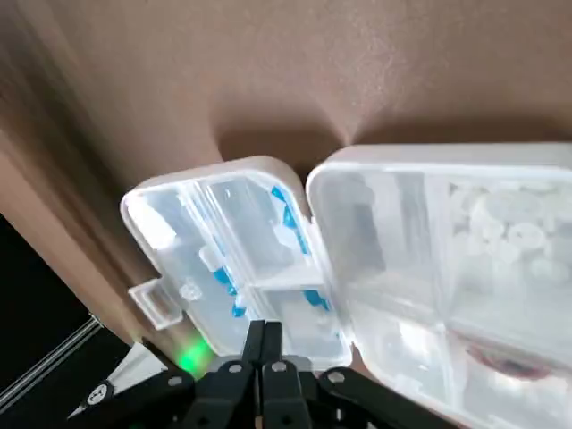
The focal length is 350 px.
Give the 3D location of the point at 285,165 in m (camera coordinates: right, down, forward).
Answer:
(-0.001, -0.017, 0.121)

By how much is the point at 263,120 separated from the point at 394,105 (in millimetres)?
50

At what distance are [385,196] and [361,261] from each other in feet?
0.095

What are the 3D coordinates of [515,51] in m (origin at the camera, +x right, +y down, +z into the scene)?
(0.046, -0.033, 0.070)

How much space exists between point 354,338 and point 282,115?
0.305 feet

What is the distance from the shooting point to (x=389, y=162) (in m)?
0.083

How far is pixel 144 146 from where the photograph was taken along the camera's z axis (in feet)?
0.625

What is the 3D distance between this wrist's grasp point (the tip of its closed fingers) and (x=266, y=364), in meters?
0.045

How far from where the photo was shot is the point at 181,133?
0.161 meters

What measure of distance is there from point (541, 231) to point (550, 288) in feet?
0.053

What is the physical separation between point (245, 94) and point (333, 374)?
96 millimetres

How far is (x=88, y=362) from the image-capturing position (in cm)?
113.1

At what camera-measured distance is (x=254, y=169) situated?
0.113m

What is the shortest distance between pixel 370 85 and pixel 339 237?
0.151ft

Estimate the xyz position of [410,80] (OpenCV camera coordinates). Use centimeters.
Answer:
(3.1, -3.3, 8.5)

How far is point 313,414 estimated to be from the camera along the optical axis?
0.101 metres

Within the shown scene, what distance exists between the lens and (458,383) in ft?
0.395

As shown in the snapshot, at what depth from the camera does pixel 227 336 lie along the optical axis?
6.77 inches

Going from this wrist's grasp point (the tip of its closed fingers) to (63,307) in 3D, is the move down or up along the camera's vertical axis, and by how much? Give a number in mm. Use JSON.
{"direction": "down", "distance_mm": 257}

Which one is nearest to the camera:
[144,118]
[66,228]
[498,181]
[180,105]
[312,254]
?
[498,181]

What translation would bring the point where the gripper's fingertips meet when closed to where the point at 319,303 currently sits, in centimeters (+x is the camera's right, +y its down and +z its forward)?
(2.2, -1.8, -1.2)

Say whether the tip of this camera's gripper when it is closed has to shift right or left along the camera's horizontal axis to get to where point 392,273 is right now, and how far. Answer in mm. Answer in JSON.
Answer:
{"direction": "right", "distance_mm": 41}

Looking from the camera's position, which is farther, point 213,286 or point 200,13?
point 213,286

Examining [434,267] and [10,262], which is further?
[10,262]

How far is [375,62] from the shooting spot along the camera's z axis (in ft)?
0.287

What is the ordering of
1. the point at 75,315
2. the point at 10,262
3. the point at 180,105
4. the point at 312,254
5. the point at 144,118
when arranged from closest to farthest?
1. the point at 312,254
2. the point at 180,105
3. the point at 144,118
4. the point at 10,262
5. the point at 75,315
